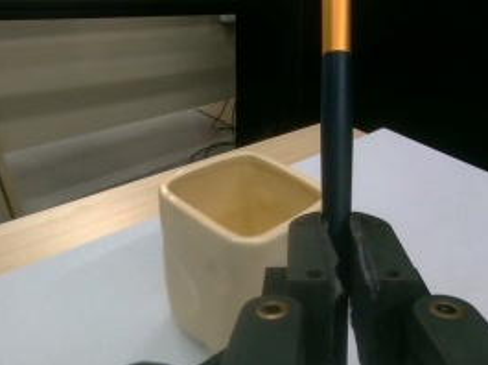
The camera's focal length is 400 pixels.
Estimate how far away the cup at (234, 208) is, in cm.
26.0
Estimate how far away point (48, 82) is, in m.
1.226
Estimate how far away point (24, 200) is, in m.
1.417
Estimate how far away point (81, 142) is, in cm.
176.2
